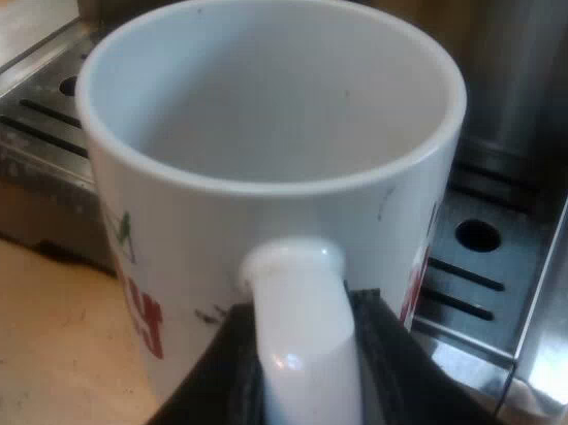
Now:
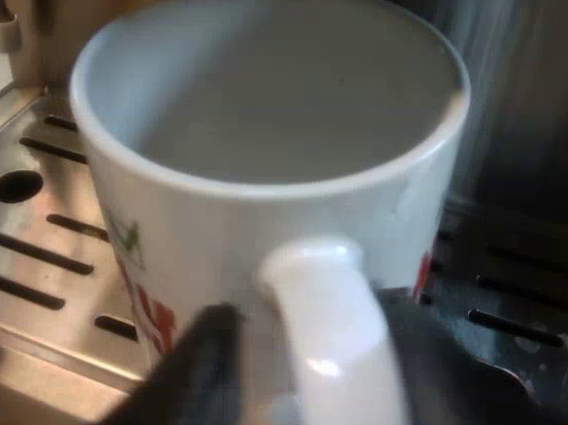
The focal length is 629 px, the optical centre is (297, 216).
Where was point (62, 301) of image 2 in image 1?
hidden
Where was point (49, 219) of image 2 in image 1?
hidden
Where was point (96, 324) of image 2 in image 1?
hidden
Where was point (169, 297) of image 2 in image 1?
moved
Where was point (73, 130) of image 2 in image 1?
hidden
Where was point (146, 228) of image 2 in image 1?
moved
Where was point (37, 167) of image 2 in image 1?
hidden
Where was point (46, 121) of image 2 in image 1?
hidden
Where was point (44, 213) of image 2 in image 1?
hidden
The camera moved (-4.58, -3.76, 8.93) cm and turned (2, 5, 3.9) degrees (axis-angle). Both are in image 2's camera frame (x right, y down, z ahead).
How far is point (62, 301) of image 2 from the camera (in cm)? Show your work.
Match in image 1: hidden, so can't triangulate
Depth: about 20.9 cm
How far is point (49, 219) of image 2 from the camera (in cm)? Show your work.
Match in image 1: hidden, so can't triangulate
Depth: about 23.5 cm
